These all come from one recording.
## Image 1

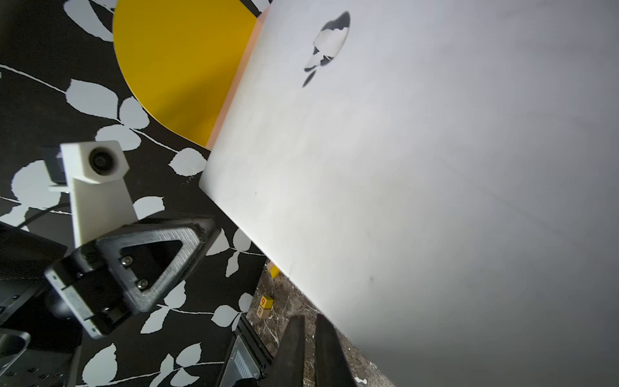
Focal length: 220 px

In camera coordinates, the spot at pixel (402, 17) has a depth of 0.087 m.
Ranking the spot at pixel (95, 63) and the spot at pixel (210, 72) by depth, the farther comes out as the spot at pixel (95, 63).
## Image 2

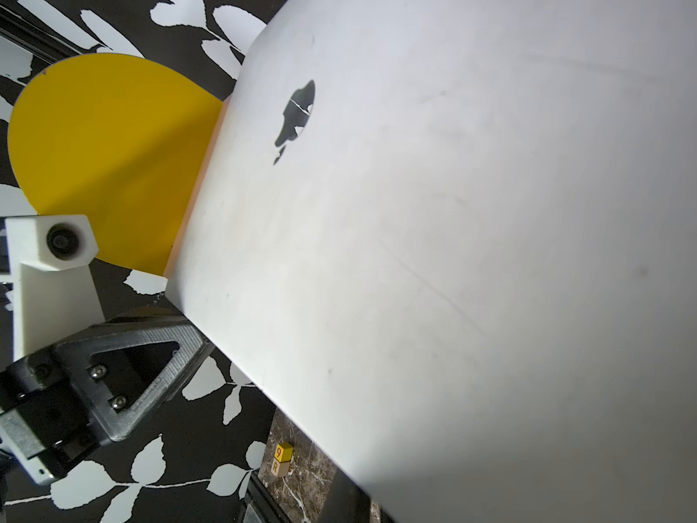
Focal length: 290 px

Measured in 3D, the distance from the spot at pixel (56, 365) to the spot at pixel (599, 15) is 0.248 m.
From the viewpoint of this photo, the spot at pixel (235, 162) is 0.214 m away.
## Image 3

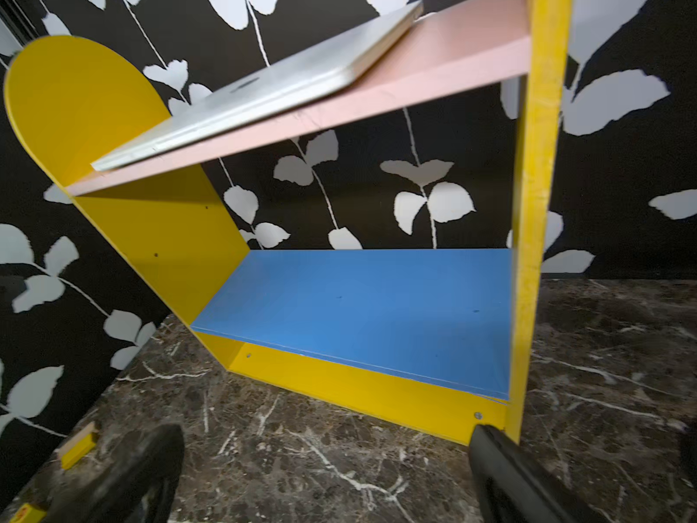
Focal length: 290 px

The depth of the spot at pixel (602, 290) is 0.491 m.
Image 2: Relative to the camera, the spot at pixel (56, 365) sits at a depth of 0.165 m.
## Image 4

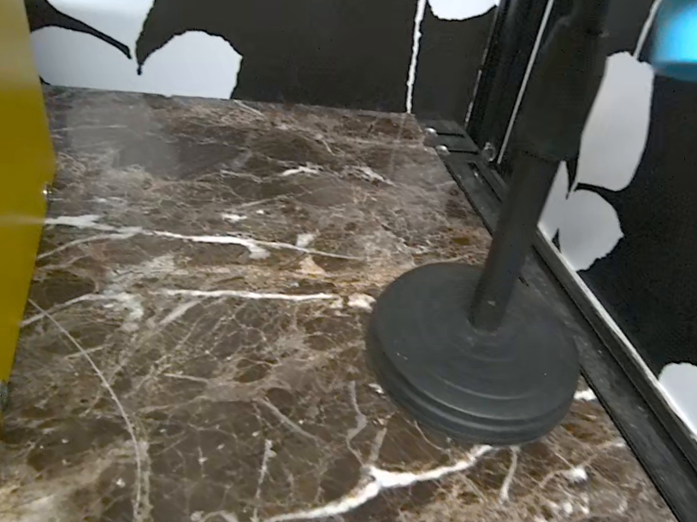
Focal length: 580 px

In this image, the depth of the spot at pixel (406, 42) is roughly 0.488 m.
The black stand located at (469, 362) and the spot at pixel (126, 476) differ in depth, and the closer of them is the spot at pixel (126, 476).
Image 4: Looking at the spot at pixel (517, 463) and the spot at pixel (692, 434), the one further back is the spot at pixel (692, 434).
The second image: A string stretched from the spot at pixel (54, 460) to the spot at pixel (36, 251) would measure 0.102 m.
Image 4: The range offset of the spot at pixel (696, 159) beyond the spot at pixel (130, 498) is 0.124 m.
